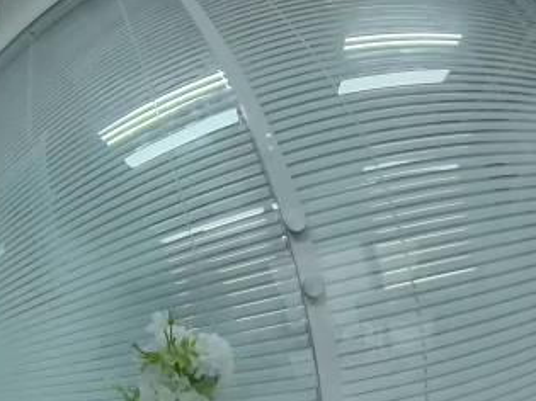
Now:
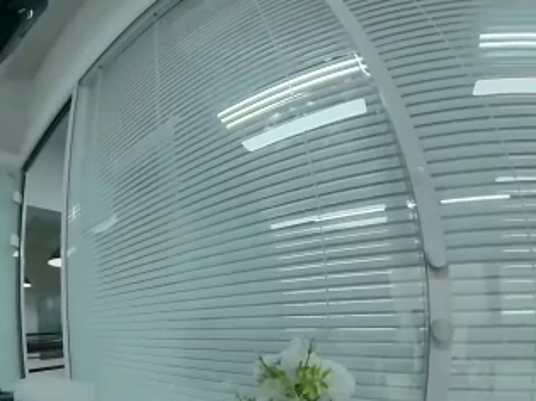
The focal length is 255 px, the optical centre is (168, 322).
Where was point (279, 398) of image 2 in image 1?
[161, 381]
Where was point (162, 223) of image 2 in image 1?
[41, 243]
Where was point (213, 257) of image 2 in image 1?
[93, 269]
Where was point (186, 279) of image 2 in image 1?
[70, 296]
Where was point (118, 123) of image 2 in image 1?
out of view
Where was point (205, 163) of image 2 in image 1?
[77, 180]
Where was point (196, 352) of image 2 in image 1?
[92, 368]
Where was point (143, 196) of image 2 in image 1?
[21, 218]
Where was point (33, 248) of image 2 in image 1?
out of view
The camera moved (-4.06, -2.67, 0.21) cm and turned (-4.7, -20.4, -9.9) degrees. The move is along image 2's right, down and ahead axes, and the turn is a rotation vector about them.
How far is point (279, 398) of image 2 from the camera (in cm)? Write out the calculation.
Same point in image 1: (161, 381)
Lens distortion: too large to triangulate
Depth: about 25.1 cm
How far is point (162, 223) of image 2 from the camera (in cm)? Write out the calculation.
Same point in image 1: (41, 243)
Lens distortion: too large to triangulate
Depth: about 65.5 cm
